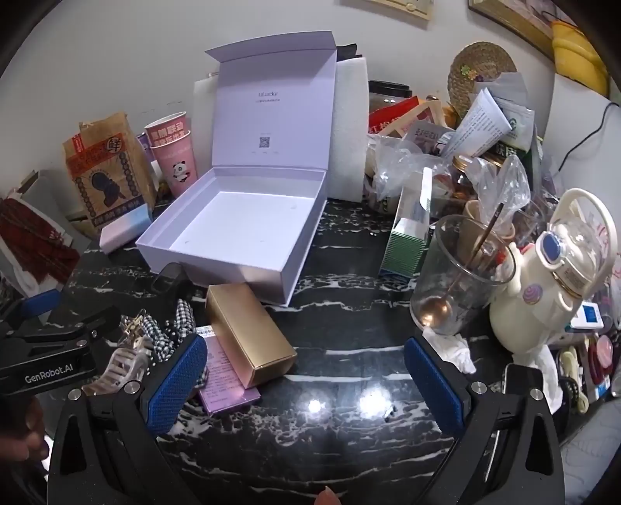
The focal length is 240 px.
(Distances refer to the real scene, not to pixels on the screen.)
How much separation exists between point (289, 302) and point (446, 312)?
0.171m

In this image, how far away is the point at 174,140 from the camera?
353 millimetres

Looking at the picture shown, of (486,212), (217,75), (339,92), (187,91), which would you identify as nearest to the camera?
(486,212)

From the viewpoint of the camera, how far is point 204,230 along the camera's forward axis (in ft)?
1.203

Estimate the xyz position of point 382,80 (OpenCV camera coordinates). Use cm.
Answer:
(20.0, -48.5, 46.4)

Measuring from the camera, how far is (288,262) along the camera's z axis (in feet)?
0.808

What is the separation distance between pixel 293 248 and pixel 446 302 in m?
0.163

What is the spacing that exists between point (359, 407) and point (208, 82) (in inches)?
22.54

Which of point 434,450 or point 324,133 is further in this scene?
point 324,133

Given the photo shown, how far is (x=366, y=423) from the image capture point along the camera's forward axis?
17.9 cm

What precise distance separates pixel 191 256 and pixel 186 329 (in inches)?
3.69

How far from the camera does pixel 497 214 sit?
17.9 cm

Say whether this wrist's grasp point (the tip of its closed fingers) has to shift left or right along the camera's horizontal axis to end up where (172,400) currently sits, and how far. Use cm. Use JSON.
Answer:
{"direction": "left", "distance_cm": 5.2}

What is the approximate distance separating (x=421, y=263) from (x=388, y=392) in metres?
0.171

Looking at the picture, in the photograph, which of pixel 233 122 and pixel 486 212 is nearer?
pixel 486 212

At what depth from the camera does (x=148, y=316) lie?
0.655 feet

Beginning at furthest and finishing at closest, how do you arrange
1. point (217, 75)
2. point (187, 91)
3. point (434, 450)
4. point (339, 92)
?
point (187, 91) → point (217, 75) → point (339, 92) → point (434, 450)

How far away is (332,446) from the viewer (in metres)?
0.166

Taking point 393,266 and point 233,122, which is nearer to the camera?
point 393,266

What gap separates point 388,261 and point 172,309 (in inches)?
10.58

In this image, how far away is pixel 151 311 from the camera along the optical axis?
267mm

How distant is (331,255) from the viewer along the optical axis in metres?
0.324

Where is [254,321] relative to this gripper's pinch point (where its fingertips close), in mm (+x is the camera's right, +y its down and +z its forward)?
(-48, 15, 83)

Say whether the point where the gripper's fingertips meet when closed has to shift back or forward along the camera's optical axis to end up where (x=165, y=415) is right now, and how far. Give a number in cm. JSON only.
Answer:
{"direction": "back", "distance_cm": 6.7}

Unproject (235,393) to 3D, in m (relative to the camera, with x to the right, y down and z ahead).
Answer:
(-0.062, 0.112, 0.182)

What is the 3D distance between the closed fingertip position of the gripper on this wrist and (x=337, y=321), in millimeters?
133

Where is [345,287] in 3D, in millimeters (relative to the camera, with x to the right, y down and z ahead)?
(48, 27, 286)
